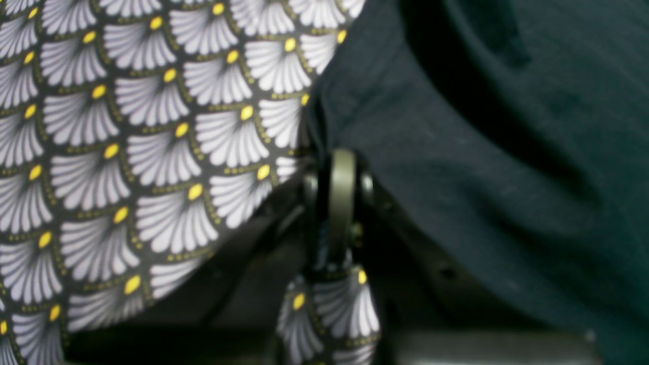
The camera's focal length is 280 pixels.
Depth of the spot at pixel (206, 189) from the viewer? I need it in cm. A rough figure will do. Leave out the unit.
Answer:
11
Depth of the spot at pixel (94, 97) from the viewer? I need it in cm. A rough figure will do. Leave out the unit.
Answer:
11
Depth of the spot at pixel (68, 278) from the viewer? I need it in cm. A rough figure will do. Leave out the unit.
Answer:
10
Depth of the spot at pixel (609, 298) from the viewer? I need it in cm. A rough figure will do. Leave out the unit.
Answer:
12
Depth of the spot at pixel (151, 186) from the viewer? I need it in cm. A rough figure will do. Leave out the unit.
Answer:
11
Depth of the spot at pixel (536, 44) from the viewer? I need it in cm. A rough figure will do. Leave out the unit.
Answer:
14
